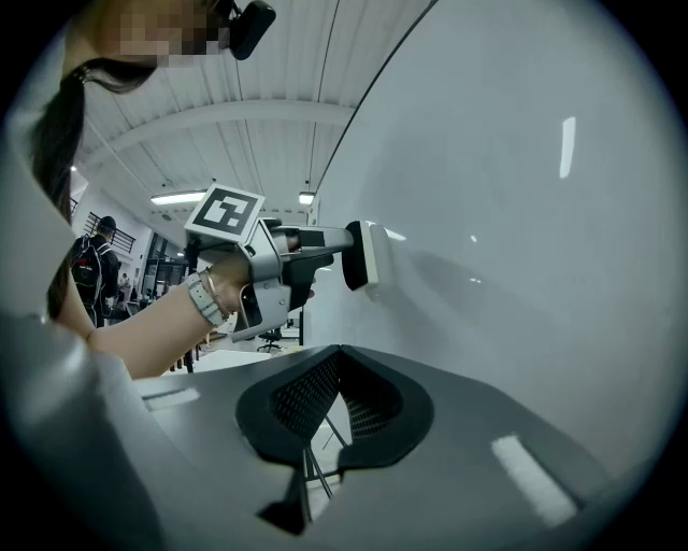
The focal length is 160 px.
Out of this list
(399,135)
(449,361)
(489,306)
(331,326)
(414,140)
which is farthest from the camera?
(331,326)

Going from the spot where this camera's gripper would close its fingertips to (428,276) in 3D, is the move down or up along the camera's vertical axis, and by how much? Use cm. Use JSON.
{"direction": "up", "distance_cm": 4.7}

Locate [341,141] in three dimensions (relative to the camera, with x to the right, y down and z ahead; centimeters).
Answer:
(-1.4, -40.6, 43.2)

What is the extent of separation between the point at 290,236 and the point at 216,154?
2.23 metres

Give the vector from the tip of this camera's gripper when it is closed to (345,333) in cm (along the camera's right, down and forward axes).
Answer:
(0.7, 7.6, 21.5)

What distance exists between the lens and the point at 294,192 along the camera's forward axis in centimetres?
214.1

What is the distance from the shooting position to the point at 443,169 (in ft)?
0.44

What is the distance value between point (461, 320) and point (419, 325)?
48mm

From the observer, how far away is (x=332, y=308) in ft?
1.31

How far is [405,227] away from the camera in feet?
0.61

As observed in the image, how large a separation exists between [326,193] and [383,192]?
365 millimetres

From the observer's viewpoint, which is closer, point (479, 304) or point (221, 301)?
point (479, 304)

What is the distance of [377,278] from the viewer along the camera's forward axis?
233 millimetres

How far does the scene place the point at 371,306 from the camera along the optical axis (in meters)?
0.24

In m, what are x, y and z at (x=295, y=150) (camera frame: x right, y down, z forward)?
(-0.549, -1.303, 1.477)

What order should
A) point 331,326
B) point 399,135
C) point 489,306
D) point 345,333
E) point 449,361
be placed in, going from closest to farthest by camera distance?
1. point 489,306
2. point 449,361
3. point 399,135
4. point 345,333
5. point 331,326

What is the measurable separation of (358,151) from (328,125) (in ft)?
4.76

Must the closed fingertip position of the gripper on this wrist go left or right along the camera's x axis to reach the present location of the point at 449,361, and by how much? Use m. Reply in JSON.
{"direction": "right", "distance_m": 0.100}

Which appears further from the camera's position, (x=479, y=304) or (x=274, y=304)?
(x=274, y=304)

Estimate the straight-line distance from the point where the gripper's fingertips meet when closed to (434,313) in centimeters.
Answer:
10.0

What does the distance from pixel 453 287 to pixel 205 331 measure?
257 mm

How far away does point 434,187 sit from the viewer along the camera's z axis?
14.6cm

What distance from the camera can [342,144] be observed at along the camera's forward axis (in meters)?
0.42

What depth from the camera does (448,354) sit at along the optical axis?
4.77 inches

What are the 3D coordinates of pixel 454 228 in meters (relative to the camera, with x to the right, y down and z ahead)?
(0.097, -0.037, 0.127)

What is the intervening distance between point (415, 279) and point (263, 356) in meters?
1.94
